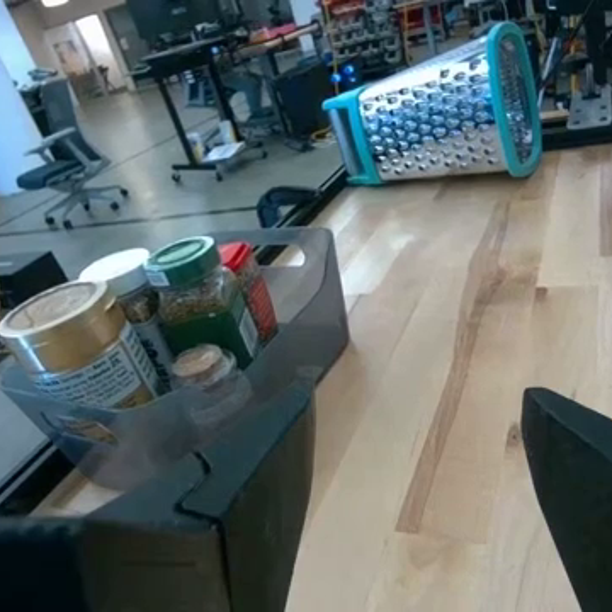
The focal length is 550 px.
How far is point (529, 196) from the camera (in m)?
0.564
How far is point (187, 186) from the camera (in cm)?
428.8
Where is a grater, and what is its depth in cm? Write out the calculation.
Location: (442, 121)
Edges: (344, 159), (535, 92)
Size in pixels = sqrt((535 - 344)^2 + (159 - 92)^2) = 202 px
Real size: about 23.5 cm
Depth = focal length * real size / size in pixels = 550 * 23.5 / 202 = 64.0 cm
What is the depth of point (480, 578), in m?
0.233
